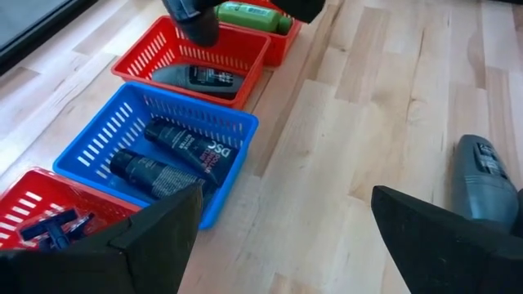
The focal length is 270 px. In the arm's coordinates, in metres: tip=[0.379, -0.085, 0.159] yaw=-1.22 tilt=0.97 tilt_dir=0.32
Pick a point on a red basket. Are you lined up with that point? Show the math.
Red basket: pixel (24, 203)
Going straight down, the gripper lands at: (267, 269)
Offset right in the picture ≈ -0.210 m
Offset up in the picture ≈ 0.045 m
Picture right, in the arm's axes = (cos(yaw), sin(yaw)) = (cos(-1.22), sin(-1.22)) = (0.344, -0.939)
Picture up, in the arm's axes = (-sin(yaw), cos(yaw)) = (0.939, 0.344)
Move = offset right · picture right + offset up · picture up = -0.210 · (0.344, -0.939) + 0.045 · (0.939, 0.344) = (-0.030, 0.213) m
Target = tip + move = (0.379, -0.085) + (-0.030, 0.213) = (0.349, 0.128) m
Length of the move = √((-0.030)² + 0.213²) = 0.215 m
Lined up (within 0.02 m)? 0.215 ≥ 0.02, so no
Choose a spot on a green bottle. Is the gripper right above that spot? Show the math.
Green bottle: pixel (244, 15)
Going straight down, the gripper lands at: (267, 269)
Offset right in the picture ≈ -0.033 m
Offset up in the picture ≈ 0.306 m
Picture right, in the arm's axes = (cos(yaw), sin(yaw)) = (cos(-1.22), sin(-1.22)) = (0.344, -0.939)
Picture up, in the arm's axes = (-sin(yaw), cos(yaw)) = (0.939, 0.344)
Move = offset right · picture right + offset up · picture up = -0.033 · (0.344, -0.939) + 0.306 · (0.939, 0.344) = (0.276, 0.136) m
Target = tip + move = (0.379, -0.085) + (0.276, 0.136) = (0.655, 0.051) m
Length of the move = √(0.276² + 0.136²) = 0.308 m
Lined up (within 0.02 m)? 0.308 ≥ 0.02, so no
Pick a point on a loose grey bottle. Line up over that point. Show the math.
Loose grey bottle: pixel (486, 176)
Going straight down, the gripper lands at: (267, 269)
Offset right in the picture ≈ 0.190 m
Offset up in the picture ≈ 0.067 m
Picture right, in the arm's axes = (cos(yaw), sin(yaw)) = (cos(-1.22), sin(-1.22)) = (0.344, -0.939)
Picture up, in the arm's axes = (-sin(yaw), cos(yaw)) = (0.939, 0.344)
Move = offset right · picture right + offset up · picture up = 0.190 · (0.344, -0.939) + 0.067 · (0.939, 0.344) = (0.128, -0.155) m
Target = tip + move = (0.379, -0.085) + (0.128, -0.155) = (0.507, -0.240) m
Length of the move = √(0.128² + (-0.155)²) = 0.201 m
Lined up before moving (within 0.02 m)? 0.201 ≥ 0.02, so no
